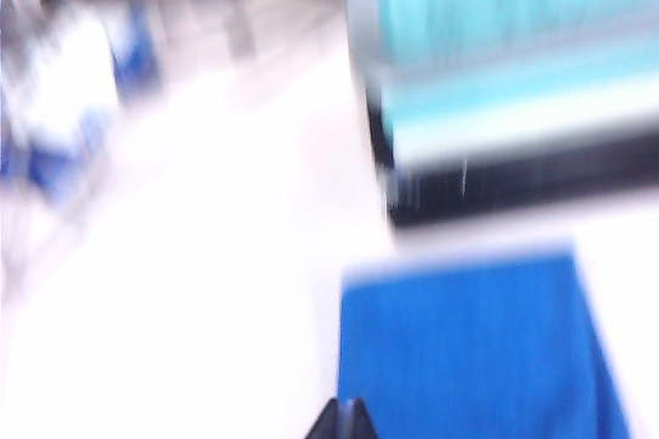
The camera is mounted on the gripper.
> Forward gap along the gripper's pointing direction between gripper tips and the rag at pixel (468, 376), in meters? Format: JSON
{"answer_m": 0.171}
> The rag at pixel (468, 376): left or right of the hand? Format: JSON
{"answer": "right"}
